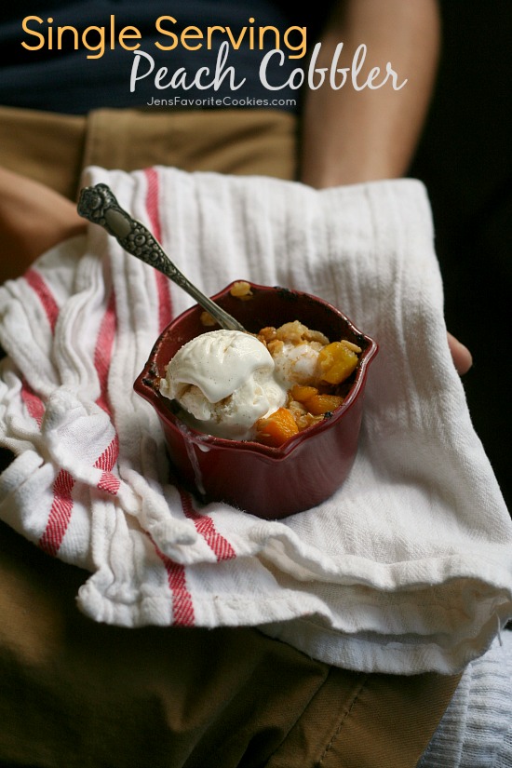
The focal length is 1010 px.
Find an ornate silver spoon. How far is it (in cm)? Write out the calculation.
Pixel: (142, 246)
Endpoints: (81, 190), (243, 330)
Size in the image = sqrt((243 - 81)**2 + (330 - 190)**2) = 214 px
Actual size ~ 10.0 cm
Distance = focal length * actual size / size in the image = 1010 * 10.0 / 214 = 47.2 cm
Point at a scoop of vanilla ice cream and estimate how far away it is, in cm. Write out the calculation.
Pixel: (223, 384)
Endpoints: (168, 365), (284, 402)
Size in the image = sqrt((284 - 168)**2 + (402 - 365)**2) = 122 px
Actual size ~ 5.3 cm
Distance = focal length * actual size / size in the image = 1010 * 5.3 / 122 = 43.9 cm
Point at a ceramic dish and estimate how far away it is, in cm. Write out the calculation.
Pixel: (255, 460)
Endpoints: (259, 285), (264, 518)
Size in the image = sqrt((264 - 259)**2 + (518 - 285)**2) = 233 px
Actual size ~ 10.4 cm
Distance = focal length * actual size / size in the image = 1010 * 10.4 / 233 = 45.1 cm
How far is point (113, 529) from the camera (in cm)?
42.6
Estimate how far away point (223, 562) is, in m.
0.426
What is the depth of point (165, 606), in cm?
40.8
